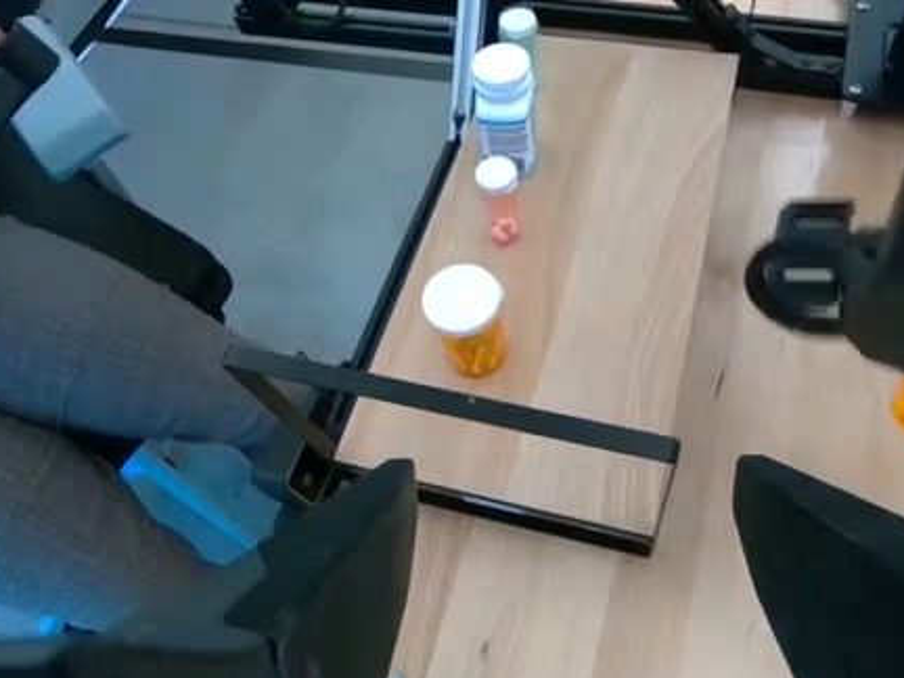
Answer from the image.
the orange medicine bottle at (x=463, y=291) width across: 40 millimetres
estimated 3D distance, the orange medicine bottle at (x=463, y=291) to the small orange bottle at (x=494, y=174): 93 millimetres
